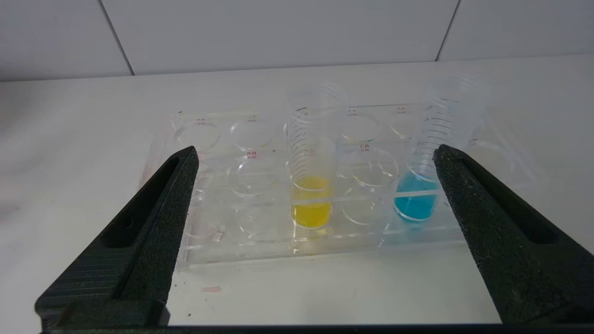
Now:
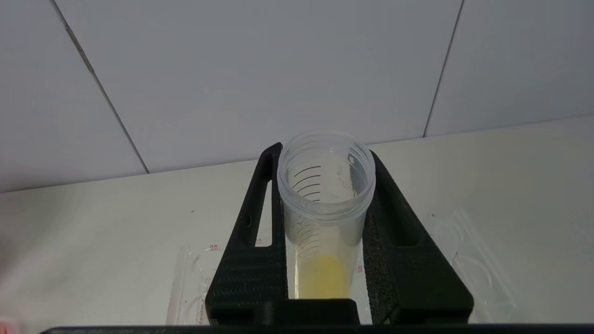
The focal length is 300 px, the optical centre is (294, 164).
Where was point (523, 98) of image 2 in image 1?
[551, 23]
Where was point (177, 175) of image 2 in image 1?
[166, 79]
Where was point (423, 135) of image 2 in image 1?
[436, 59]
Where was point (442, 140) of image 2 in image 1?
[456, 67]
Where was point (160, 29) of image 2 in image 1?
out of view
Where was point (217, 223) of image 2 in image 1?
[207, 126]
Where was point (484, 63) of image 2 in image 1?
out of view
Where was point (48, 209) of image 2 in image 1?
[21, 102]
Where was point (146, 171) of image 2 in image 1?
[131, 73]
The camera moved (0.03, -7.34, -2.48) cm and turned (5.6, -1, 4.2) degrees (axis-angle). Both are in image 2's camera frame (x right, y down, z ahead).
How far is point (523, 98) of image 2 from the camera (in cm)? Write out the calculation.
Match in image 1: (551, 23)
Lens distortion: small
Without the rotation = (551, 23) rotated by (-5.6, 1, -4.2) degrees = (539, 38)
Parallax in y = 38 - 98 = -60 px
Pixels from centre = 38 - 164 = -126 px
Depth = (focal length * move down - pixels from centre * move ahead) / parallax = (300 * (-7.34) - (-126) * (-2.48)) / (-60) = (-2202 - 312.48) / (-60) = -2514.48 / (-60) = 41.9 cm
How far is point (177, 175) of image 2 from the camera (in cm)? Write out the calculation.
Match in image 1: (166, 79)
Lens distortion: small
Without the rotation = (166, 79) rotated by (-5.6, 1, -4.2) degrees = (170, 119)
Parallax in y = 119 - 175 = -56 px
Pixels from centre = 119 - 164 = -45 px
Depth = (focal length * move down - pixels from centre * move ahead) / parallax = (300 * (-7.34) - (-45) * (-2.48)) / (-56) = (-2202 - 111.6) / (-56) = -2313.6 / (-56) = 41.3 cm
